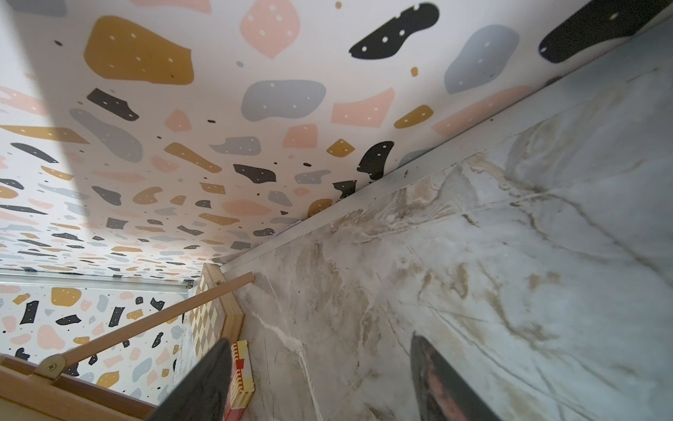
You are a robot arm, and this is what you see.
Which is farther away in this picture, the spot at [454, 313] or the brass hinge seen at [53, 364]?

The brass hinge seen at [53, 364]

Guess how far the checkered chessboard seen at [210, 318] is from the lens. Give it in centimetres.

42.5cm

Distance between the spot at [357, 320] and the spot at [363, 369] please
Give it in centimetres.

3.2cm

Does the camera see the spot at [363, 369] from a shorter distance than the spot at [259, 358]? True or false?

True

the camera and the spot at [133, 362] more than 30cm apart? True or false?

True

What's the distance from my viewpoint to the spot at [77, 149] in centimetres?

21.0cm

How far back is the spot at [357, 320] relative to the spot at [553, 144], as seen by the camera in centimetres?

7.7cm

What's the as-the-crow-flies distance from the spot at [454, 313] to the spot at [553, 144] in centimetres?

9.6cm

